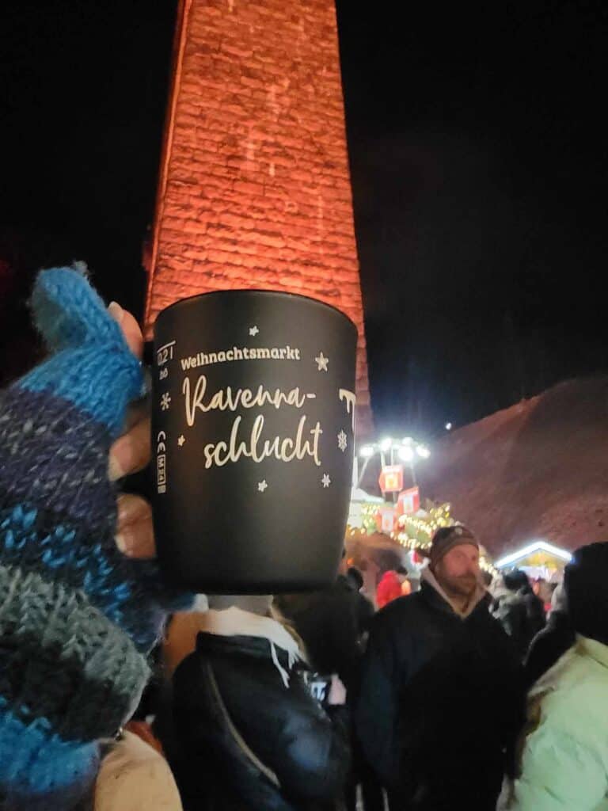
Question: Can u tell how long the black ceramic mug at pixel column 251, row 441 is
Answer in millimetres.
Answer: around 106 mm

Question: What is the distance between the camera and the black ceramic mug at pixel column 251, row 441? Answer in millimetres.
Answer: around 358 mm

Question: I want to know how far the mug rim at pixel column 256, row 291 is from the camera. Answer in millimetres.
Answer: around 358 mm

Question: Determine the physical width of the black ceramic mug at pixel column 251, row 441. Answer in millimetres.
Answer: around 70 mm

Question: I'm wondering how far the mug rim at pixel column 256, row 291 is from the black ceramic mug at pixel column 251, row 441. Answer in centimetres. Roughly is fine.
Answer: around 5 cm

